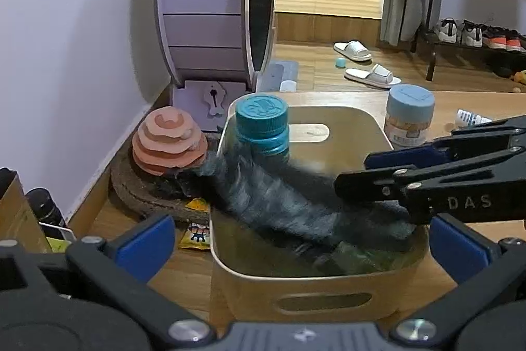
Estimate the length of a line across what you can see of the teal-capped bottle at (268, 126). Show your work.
Physical span ≈ 4.4 cm
Endpoints: (235, 126), (289, 126)
Span in pixels = 289 − 235 = 54 px
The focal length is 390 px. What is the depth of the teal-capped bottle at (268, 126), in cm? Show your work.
Distance from the camera = focal length × physical span ÷ span in pixels = 390 × 4.4 ÷ 54 = 31.8 cm
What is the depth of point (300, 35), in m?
2.27
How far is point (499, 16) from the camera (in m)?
2.04
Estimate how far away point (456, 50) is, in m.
2.21
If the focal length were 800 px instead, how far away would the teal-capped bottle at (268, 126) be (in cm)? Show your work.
Distance from the camera = focal length × physical span ÷ span in pixels = 800 × 4.4 ÷ 54 = 65.2 cm
